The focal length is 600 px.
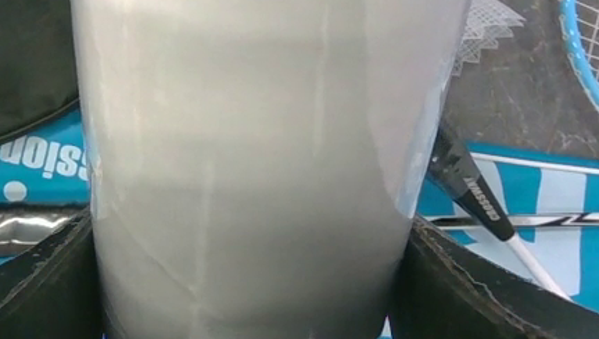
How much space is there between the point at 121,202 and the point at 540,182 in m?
0.281

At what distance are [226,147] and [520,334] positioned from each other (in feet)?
0.142

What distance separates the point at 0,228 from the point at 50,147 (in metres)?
0.043

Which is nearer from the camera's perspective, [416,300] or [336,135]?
[336,135]

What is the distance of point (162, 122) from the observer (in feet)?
0.268

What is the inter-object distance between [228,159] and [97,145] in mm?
25

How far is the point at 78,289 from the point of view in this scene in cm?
10.9

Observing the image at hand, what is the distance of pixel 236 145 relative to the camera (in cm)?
8.1

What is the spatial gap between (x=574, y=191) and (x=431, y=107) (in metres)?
0.272

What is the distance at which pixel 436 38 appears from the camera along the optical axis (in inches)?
3.31

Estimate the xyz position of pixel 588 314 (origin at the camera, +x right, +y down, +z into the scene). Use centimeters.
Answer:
(3.9, 2.0, 8.5)

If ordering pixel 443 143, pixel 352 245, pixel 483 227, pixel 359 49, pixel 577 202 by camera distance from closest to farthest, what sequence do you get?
1. pixel 359 49
2. pixel 352 245
3. pixel 443 143
4. pixel 483 227
5. pixel 577 202

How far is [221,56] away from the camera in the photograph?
7.5 centimetres

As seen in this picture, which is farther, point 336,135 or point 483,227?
point 483,227

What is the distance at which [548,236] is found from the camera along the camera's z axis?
326mm

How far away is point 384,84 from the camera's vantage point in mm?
82

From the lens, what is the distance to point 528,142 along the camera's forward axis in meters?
0.346

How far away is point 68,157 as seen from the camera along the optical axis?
27.3 centimetres

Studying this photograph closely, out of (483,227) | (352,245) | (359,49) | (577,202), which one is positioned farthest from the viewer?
(577,202)

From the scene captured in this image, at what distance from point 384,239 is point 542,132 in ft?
0.902

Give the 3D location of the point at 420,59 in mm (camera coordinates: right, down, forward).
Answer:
(17, -15, 84)

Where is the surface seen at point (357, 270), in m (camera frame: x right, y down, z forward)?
(0.009, 0.017, 0.102)

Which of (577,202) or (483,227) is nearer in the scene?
(483,227)
